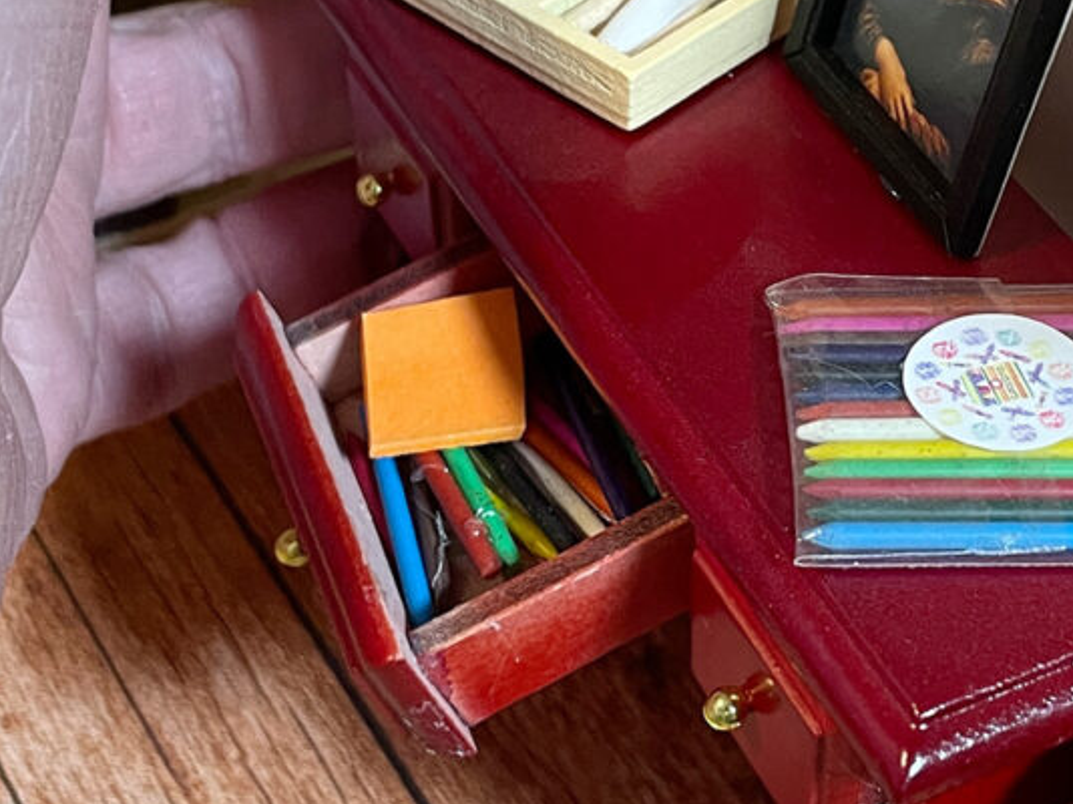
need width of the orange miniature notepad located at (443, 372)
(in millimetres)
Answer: 15 mm
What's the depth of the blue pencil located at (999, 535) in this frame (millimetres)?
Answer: 241 mm
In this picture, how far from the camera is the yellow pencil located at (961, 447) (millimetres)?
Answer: 246 mm
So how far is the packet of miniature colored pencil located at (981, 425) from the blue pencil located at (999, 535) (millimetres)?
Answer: 12 mm
